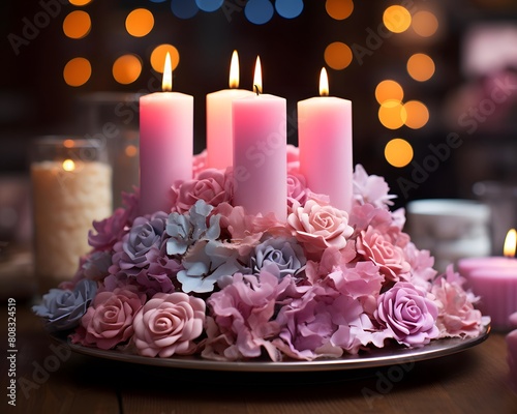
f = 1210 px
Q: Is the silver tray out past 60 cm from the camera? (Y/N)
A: Y
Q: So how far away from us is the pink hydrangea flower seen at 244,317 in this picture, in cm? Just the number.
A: 85.0
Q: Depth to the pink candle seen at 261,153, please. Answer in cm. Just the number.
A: 89.7
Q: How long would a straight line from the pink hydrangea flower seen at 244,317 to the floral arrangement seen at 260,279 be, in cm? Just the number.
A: 2.9
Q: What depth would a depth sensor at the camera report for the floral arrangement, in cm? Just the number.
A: 85.6
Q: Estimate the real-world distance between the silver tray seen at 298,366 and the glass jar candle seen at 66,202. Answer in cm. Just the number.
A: 44.7
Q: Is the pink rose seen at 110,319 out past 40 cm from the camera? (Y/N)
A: Y
